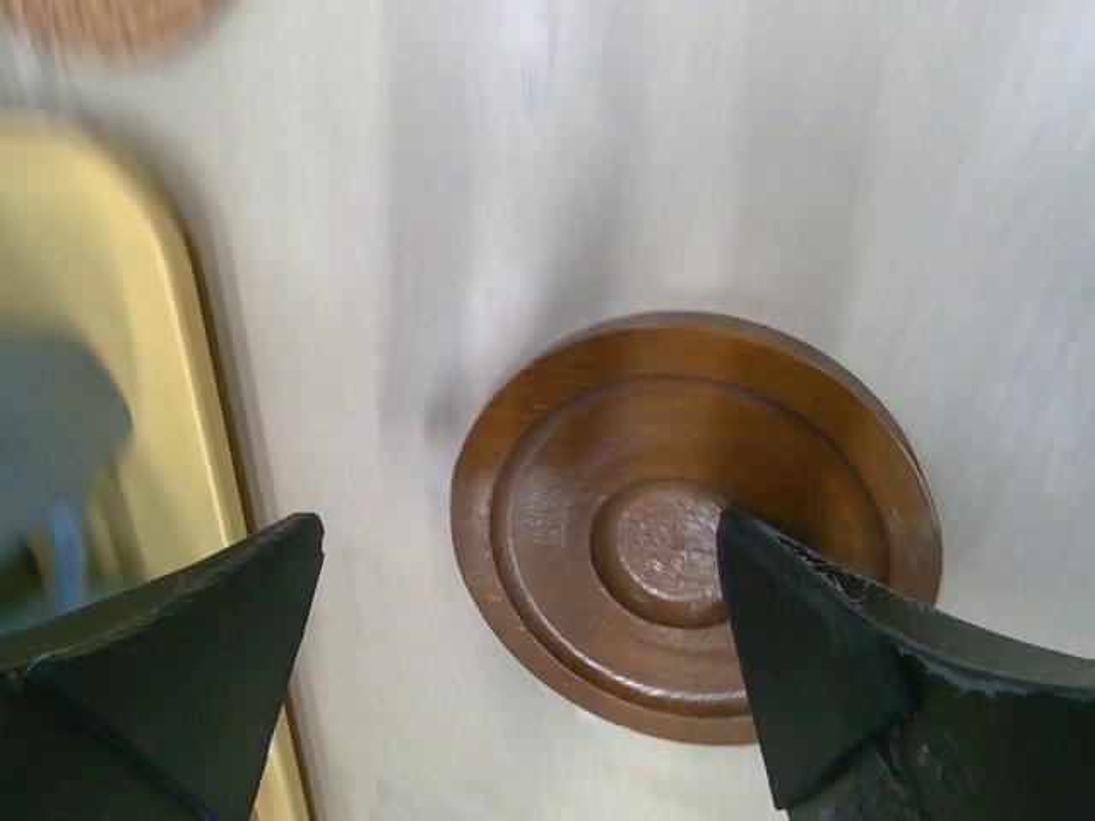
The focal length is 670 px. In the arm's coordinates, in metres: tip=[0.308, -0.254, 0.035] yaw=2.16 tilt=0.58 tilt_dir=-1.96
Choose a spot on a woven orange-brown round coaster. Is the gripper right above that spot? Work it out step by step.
Woven orange-brown round coaster: pixel (108, 29)
Spot straight below the gripper: (539, 503)
Gap right in the image ≈ -0.107 m
Gap up in the image ≈ 0.105 m
Image right, in the arm's axes = (cos(yaw), sin(yaw)) = (cos(2.16), sin(2.16)) = (-0.556, 0.831)
Image up, in the arm's axes = (-sin(yaw), cos(yaw)) = (-0.831, -0.556)
Move = gap right * image right + gap up * image up = -0.107 * (-0.556, 0.831) + 0.105 * (-0.831, -0.556) = (-0.028, -0.147) m
Goal = tip + move = (0.308, -0.254) + (-0.028, -0.147) = (0.280, -0.401) m
Length of the move = sqrt((-0.028)^2 + (-0.147)^2) = 0.150 m
Lined up (within 0.02 m)? 0.150 >= 0.02, so no
